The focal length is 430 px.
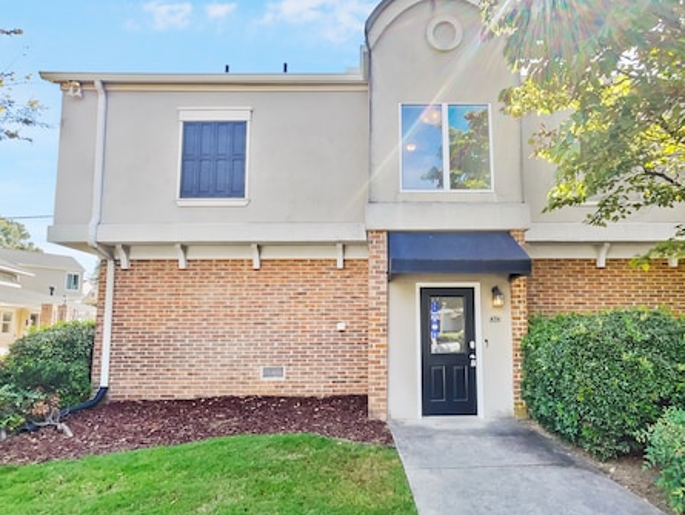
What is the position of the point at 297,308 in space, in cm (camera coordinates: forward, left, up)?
(921, 90, -109)

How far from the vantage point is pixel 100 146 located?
959 centimetres

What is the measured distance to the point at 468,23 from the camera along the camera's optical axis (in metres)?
8.33

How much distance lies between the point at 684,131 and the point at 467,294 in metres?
4.16

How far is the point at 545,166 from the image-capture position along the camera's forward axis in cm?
868

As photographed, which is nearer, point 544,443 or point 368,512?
point 368,512

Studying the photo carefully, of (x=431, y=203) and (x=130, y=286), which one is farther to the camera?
(x=130, y=286)

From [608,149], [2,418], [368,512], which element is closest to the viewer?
[368,512]

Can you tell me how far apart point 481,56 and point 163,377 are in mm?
9026

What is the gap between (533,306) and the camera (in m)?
8.59

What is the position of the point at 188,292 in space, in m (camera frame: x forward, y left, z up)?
(9.44, 3.20, -0.77)

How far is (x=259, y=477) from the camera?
16.6ft

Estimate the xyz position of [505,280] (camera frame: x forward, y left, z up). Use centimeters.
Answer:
(785, -309, -44)

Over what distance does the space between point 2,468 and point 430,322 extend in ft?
21.5

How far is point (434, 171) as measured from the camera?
8121 millimetres

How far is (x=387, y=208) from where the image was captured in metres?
7.82

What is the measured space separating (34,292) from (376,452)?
32.1m

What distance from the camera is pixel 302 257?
9.34 m

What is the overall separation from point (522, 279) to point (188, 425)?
6.42m

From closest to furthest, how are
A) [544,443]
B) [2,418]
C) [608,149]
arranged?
1. [608,149]
2. [544,443]
3. [2,418]

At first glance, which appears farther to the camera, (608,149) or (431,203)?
(431,203)

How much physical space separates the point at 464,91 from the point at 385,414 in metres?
6.19

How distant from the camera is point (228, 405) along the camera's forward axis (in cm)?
847
